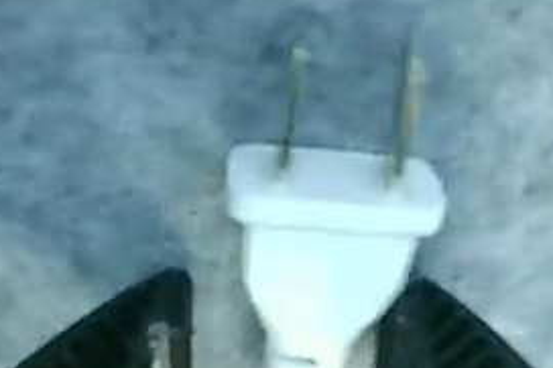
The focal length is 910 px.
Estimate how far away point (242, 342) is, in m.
0.12
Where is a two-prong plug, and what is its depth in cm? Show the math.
Location: (326, 238)
Edges: (243, 268), (417, 245)
Apparent span = sqrt((417 - 243)^2 + (268 - 245)^2) = 176 px
Physical span: about 2.0 cm
Distance from the camera = focal length * physical span / apparent span = 910 * 2.0 / 176 = 10.3 cm
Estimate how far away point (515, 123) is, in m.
0.11
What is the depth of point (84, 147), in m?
0.11
